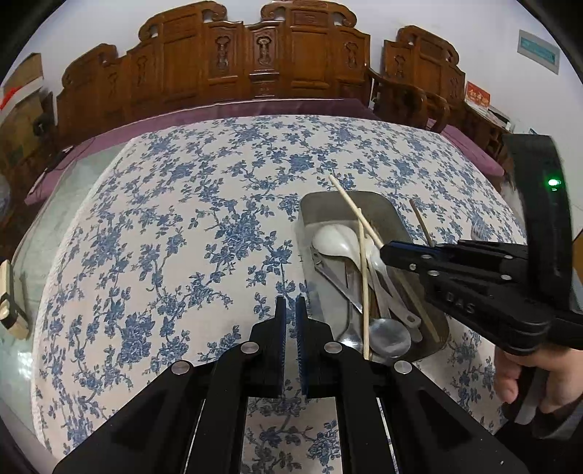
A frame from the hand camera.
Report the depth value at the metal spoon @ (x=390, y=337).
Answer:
19.9 centimetres
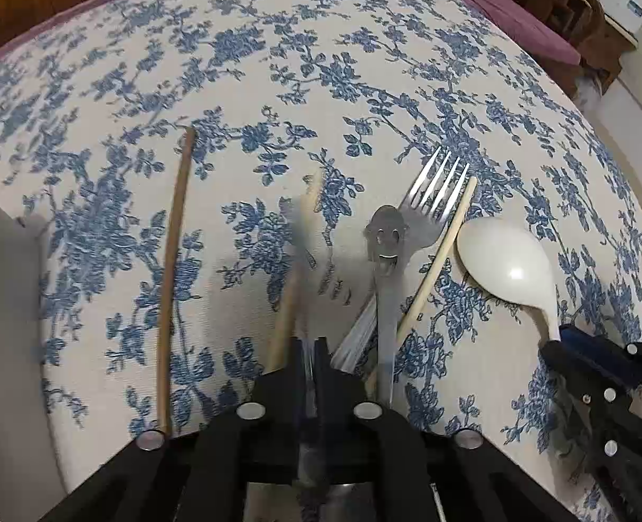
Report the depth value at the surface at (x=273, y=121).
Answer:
19.0 centimetres
